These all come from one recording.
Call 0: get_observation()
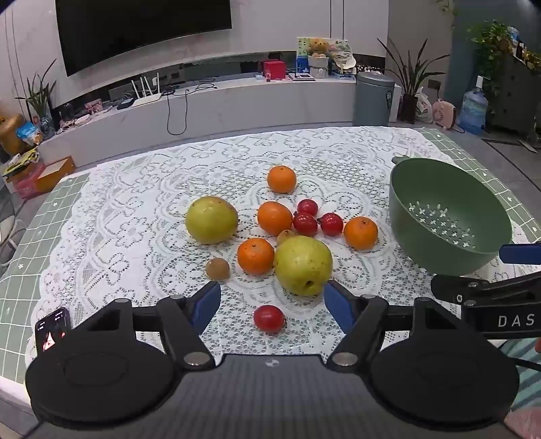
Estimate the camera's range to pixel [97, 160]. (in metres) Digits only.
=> 1.45
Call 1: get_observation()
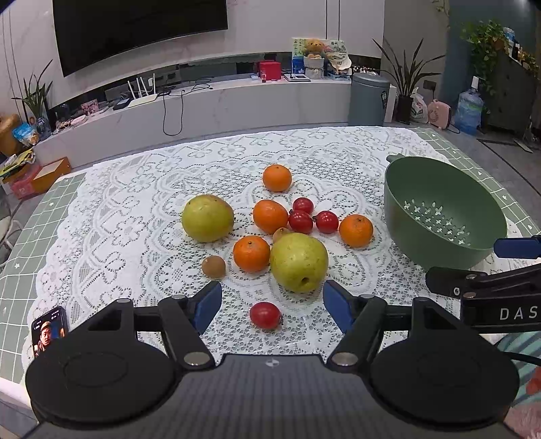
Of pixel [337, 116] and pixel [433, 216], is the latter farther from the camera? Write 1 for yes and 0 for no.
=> 0
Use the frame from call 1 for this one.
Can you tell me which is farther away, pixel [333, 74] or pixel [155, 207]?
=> pixel [333, 74]
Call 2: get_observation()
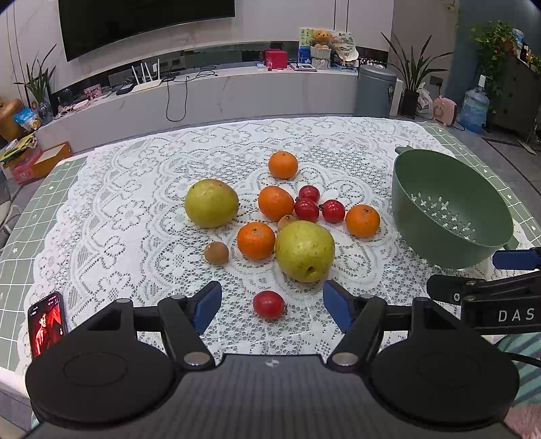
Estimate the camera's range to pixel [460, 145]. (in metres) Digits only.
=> 0.54
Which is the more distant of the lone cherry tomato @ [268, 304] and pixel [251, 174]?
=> pixel [251, 174]
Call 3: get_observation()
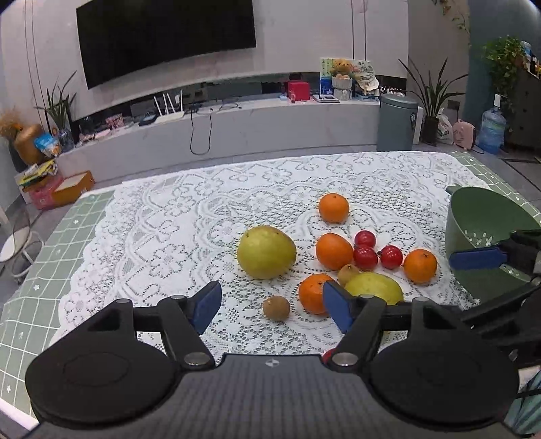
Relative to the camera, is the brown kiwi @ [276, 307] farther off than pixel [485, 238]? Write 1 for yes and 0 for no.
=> 0
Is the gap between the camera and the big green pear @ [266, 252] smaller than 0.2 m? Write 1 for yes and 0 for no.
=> 0
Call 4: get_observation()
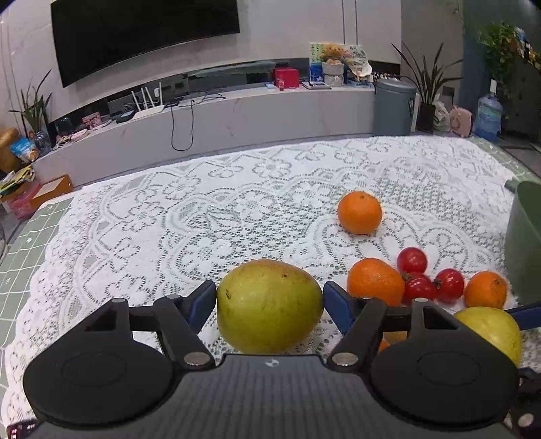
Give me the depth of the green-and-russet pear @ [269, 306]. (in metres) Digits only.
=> 0.13
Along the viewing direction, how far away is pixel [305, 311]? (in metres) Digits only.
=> 0.13
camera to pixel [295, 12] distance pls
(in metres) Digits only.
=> 1.14
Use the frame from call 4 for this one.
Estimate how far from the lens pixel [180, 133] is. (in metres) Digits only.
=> 1.31
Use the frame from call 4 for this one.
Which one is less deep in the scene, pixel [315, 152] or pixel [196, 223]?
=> pixel [196, 223]
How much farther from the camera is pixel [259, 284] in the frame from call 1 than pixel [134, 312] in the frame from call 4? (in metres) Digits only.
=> 0.20
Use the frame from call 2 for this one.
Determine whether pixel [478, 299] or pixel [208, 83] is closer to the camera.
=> pixel [478, 299]
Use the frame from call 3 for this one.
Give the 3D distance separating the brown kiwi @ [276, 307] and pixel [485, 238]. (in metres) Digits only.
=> 0.36
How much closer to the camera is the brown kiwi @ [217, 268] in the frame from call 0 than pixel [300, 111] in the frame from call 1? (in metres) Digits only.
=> 1.26
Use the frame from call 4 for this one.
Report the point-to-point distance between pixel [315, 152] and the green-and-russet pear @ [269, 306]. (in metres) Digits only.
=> 0.34
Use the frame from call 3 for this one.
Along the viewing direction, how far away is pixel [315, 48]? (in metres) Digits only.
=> 1.39
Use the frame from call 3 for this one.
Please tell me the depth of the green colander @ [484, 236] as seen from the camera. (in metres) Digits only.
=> 0.31
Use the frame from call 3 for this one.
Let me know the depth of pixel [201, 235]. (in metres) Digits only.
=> 0.37
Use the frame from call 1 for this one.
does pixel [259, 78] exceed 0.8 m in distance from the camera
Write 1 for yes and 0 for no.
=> 1
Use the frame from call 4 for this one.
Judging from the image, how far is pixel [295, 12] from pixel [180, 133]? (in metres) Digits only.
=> 1.06
